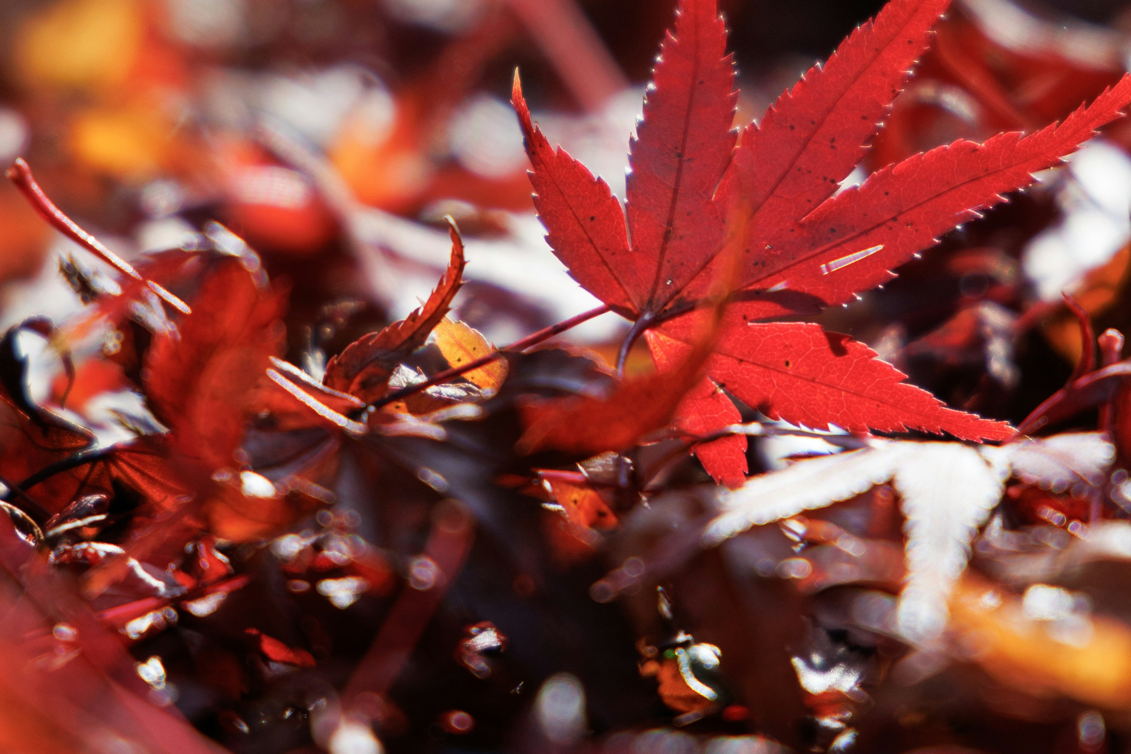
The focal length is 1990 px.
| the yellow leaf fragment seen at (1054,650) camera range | 13.5 centimeters. |
